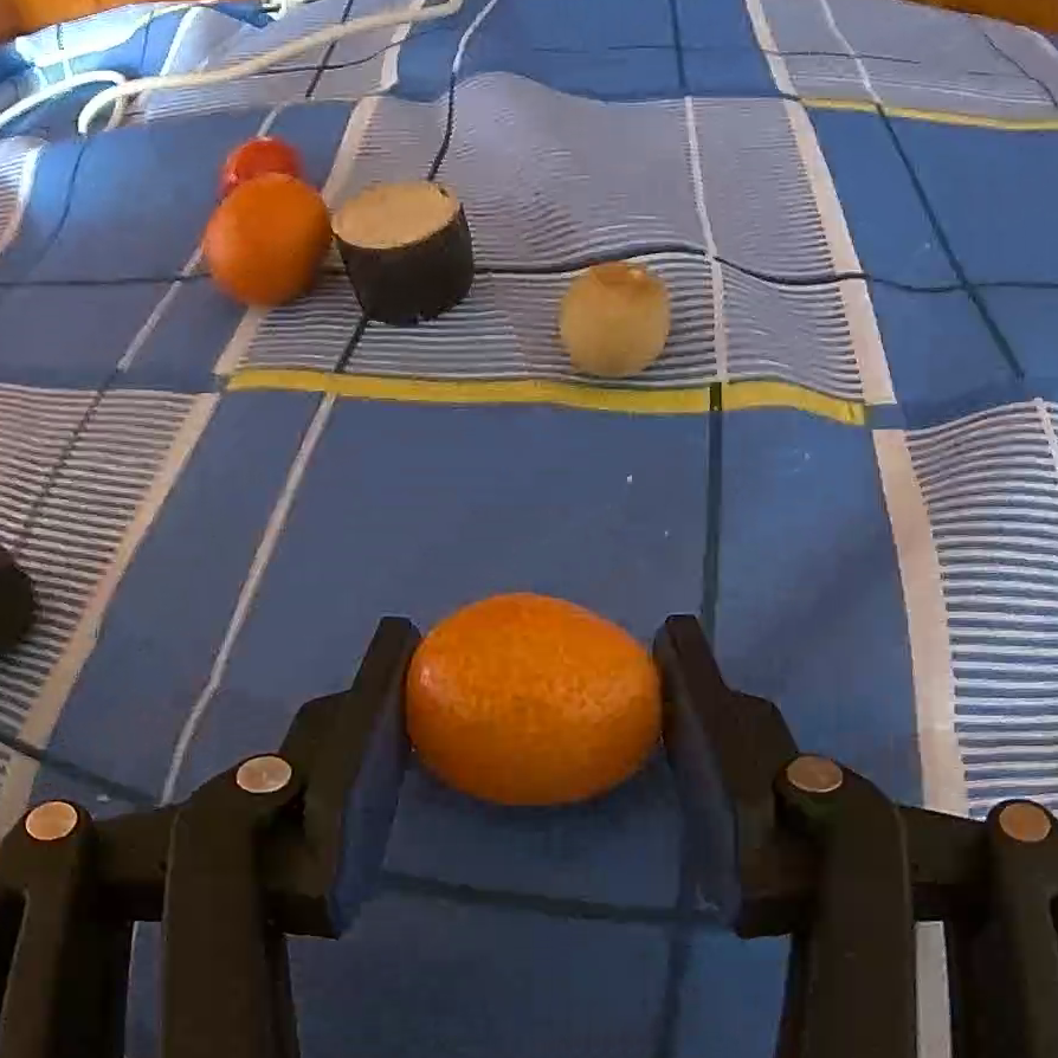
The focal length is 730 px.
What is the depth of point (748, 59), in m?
0.27
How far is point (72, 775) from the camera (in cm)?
11.3
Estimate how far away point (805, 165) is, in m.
0.22
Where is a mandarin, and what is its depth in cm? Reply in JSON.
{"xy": [533, 698], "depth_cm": 9.2}
